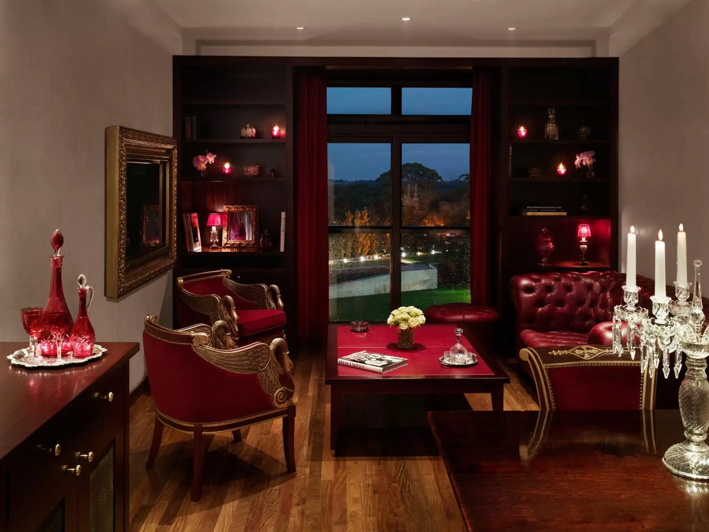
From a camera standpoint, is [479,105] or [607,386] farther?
[479,105]

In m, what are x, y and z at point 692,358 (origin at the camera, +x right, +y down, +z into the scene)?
(0.85, 0.23, 1.64)

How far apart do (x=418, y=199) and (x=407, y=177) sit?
0.82ft

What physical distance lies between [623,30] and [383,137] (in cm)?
235

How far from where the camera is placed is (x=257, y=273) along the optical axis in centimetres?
585

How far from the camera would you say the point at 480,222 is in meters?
6.38

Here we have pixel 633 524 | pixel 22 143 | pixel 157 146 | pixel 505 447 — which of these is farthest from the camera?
pixel 157 146

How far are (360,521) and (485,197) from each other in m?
4.05

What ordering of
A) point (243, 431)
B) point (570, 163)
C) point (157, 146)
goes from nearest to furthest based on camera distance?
point (243, 431) → point (157, 146) → point (570, 163)

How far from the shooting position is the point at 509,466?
166 cm

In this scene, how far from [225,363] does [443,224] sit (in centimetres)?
407

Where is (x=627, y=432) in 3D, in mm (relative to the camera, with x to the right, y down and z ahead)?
(788, 480, 1887)

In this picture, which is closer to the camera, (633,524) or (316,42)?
(633,524)

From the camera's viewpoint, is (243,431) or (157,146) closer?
(243,431)

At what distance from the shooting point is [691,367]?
5.44 feet

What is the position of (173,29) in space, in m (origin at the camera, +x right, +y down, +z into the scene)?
(-1.51, -1.98, 5.47)

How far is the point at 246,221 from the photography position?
20.0ft

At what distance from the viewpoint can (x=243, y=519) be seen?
2.98 meters

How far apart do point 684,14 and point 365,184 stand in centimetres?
319

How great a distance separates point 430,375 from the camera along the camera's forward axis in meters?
3.63

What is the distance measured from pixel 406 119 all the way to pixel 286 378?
12.6 feet

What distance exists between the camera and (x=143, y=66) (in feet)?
15.9

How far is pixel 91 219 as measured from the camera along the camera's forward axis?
3.86 m
